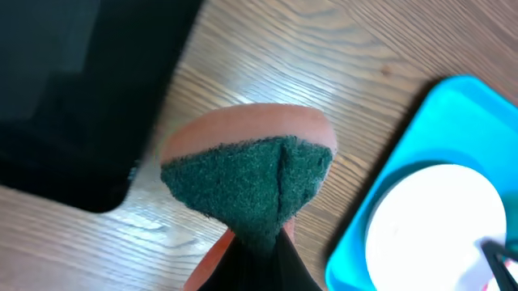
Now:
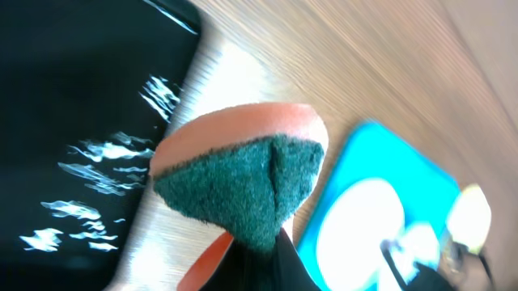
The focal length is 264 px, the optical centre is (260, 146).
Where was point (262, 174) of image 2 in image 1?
moved
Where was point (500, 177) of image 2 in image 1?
out of view
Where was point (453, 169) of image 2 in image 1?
out of view
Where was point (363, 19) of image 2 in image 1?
out of view
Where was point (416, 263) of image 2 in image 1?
out of view
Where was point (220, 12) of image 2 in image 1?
out of view
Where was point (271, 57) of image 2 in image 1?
out of view
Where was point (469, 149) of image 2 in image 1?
out of view
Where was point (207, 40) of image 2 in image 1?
out of view
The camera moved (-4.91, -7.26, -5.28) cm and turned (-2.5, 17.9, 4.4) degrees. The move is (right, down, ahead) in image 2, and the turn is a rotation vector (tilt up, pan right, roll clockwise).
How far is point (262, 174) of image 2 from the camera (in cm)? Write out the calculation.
In image 1: it moved, so can't triangulate
Depth by eye ≈ 6.9 cm
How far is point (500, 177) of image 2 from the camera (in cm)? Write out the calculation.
In image 1: out of view, so can't triangulate
Depth by eye ≈ 71.4 cm
